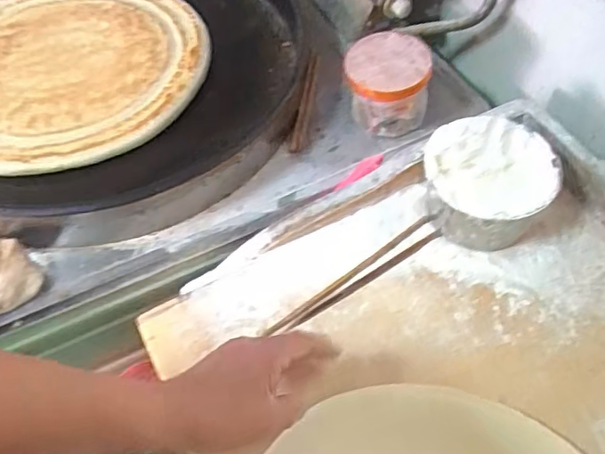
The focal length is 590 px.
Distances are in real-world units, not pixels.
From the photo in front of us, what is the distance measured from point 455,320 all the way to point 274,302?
0.596 ft

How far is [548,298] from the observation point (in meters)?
0.59

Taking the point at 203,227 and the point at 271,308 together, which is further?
the point at 203,227

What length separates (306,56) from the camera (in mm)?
761

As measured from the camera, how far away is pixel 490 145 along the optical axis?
0.61 m

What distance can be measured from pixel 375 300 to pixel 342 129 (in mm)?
236

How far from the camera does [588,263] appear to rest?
0.60 metres

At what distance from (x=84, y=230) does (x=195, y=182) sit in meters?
0.13

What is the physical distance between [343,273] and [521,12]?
0.39m

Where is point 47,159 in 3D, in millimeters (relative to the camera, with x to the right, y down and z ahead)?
(-291, -77, 667)

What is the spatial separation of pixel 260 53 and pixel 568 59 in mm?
391

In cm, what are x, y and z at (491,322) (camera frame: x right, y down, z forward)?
(18.6, 9.4, 57.5)

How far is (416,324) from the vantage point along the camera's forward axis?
578 mm

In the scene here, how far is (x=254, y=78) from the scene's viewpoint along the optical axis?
2.515ft

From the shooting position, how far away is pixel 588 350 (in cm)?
55.6

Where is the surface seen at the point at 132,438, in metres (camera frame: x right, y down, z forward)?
(-0.108, 0.134, 0.370)

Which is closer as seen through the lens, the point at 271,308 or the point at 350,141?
the point at 271,308

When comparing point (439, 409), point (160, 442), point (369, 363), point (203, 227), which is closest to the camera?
point (160, 442)

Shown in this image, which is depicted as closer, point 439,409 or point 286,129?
point 439,409

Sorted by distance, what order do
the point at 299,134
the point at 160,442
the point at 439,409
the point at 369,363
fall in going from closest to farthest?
the point at 160,442
the point at 439,409
the point at 369,363
the point at 299,134

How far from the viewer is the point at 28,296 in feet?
1.96

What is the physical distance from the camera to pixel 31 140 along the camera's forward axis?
0.69 metres

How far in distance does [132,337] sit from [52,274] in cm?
13.1
